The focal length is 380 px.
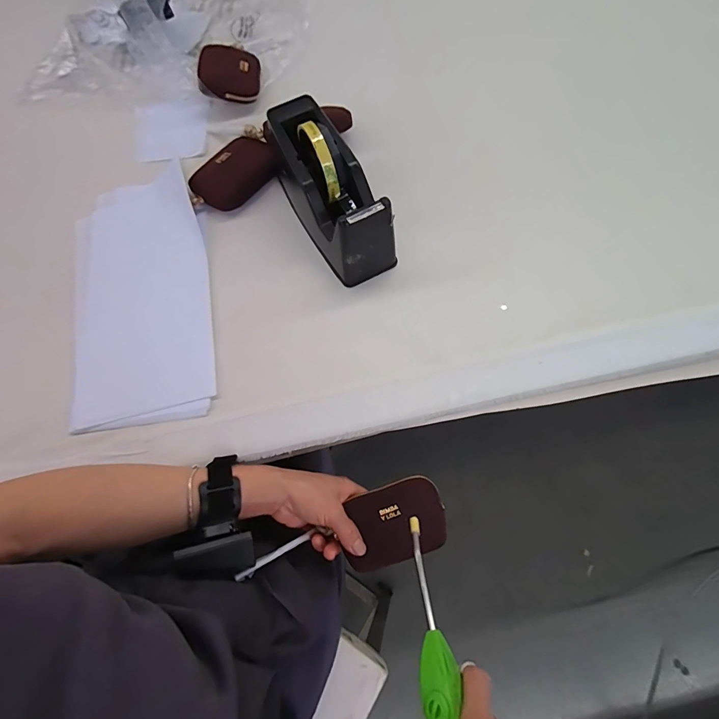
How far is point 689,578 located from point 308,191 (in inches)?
48.70

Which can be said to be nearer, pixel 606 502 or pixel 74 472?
pixel 74 472

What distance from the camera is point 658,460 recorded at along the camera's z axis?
40.48 inches

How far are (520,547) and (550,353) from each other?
89.0 centimetres

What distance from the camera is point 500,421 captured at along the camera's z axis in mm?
1016

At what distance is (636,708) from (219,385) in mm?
1146

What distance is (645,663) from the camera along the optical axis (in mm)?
850

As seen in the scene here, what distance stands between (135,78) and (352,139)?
0.380 m

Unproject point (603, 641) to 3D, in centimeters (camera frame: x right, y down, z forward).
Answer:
(58.4, 67.7, 89.9)

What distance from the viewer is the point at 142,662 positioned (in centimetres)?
20.0

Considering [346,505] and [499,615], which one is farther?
[499,615]

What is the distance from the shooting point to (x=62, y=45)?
0.584 m

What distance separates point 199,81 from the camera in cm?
51.6

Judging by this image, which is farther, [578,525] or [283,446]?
[578,525]

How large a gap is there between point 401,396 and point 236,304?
0.221m

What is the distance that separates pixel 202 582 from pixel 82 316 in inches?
12.96

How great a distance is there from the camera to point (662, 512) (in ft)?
3.275

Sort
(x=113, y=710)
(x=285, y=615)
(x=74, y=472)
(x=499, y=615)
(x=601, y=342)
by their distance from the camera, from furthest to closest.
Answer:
(x=499, y=615), (x=601, y=342), (x=285, y=615), (x=74, y=472), (x=113, y=710)

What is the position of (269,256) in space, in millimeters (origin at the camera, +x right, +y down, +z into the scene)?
(-111, -127, 462)

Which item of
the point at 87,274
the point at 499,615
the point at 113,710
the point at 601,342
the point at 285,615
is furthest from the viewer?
the point at 499,615

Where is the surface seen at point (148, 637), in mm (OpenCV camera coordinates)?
(-120, 159, 215)

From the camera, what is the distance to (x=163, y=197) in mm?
472

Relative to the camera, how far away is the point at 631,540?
0.981m
